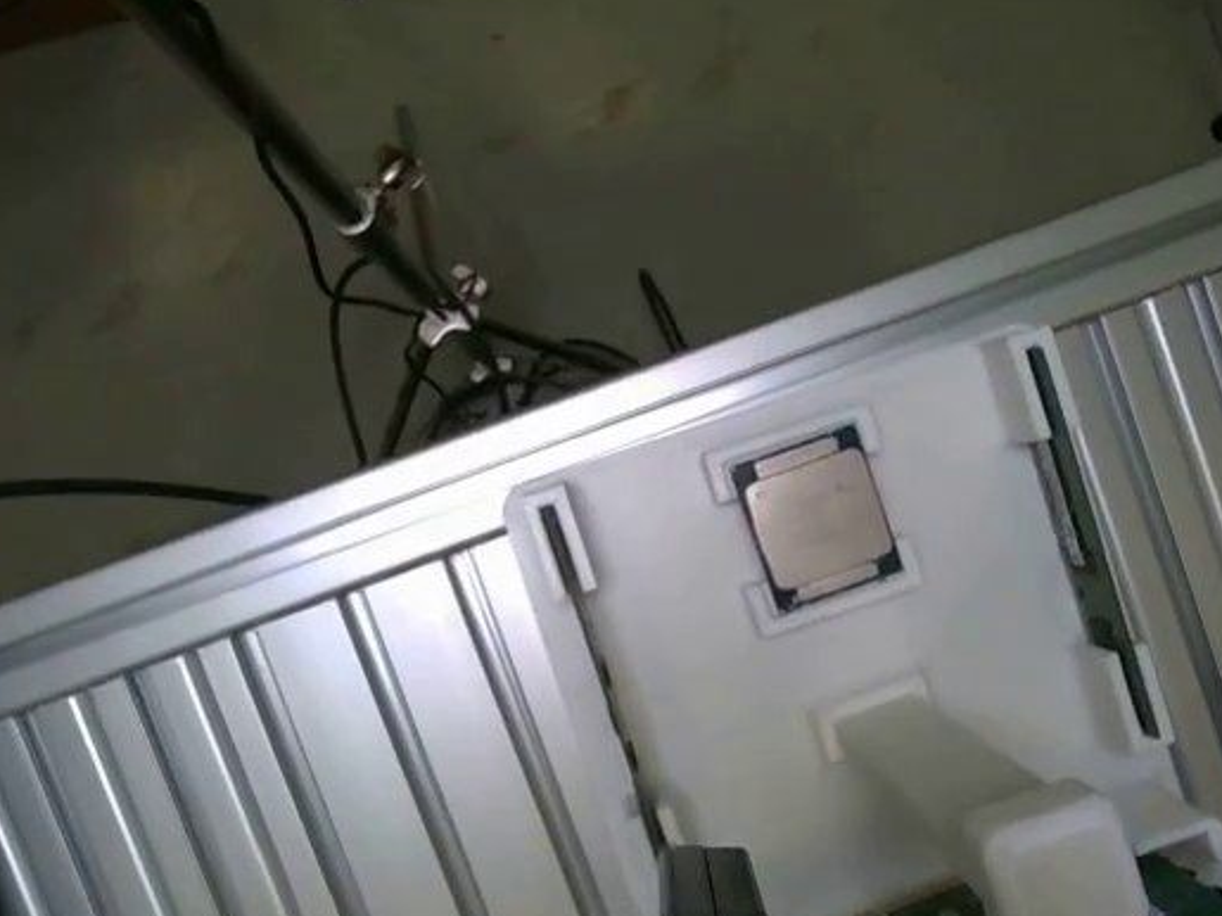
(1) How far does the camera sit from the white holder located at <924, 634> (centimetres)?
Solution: 32.2 centimetres, roughly.
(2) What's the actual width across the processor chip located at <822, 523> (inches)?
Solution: Maybe 1.7 inches.
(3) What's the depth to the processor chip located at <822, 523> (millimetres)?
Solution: The camera is 307 millimetres from the processor chip located at <822, 523>.
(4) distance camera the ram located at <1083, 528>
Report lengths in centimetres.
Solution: 30.5 centimetres.
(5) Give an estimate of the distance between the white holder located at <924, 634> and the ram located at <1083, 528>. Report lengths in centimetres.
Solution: About 6.2 centimetres apart.
